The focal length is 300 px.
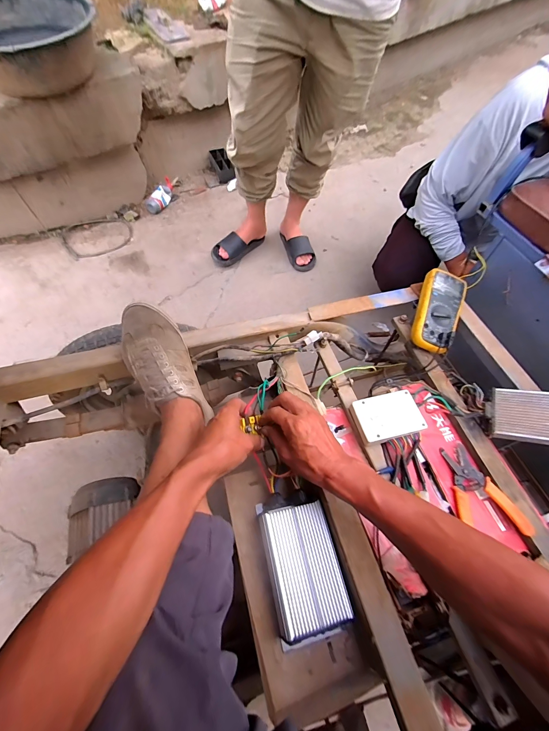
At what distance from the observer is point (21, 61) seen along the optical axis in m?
0.832

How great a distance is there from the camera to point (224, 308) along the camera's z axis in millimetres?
1179

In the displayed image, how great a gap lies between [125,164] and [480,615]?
1.729 metres

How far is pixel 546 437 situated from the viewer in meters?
0.489

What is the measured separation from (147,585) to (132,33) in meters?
1.799

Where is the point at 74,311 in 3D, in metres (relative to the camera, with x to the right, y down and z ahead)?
(-0.780, -0.209, 1.165)

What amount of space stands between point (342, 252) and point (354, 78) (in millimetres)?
650

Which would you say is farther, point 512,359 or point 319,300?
point 319,300

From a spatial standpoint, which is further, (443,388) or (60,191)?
(60,191)

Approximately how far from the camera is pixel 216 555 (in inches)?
13.10

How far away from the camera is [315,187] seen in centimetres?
111.5

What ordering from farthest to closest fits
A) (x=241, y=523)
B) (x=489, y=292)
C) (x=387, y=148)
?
(x=387, y=148)
(x=489, y=292)
(x=241, y=523)

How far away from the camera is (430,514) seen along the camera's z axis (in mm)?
331

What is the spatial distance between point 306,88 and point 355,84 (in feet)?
0.570

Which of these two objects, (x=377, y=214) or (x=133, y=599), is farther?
(x=377, y=214)

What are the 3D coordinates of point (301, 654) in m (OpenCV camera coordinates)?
(0.036, 0.390, 0.405)

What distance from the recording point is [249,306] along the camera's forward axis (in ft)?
3.818

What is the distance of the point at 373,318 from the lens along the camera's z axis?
117.6cm

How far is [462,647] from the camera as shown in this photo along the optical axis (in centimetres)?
39.4

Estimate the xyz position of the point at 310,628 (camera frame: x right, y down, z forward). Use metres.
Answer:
(0.046, 0.335, 0.383)

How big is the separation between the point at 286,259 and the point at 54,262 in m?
0.992

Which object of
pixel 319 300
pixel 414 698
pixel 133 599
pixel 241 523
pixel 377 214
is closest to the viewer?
pixel 133 599

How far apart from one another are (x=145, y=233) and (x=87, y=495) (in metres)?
1.175
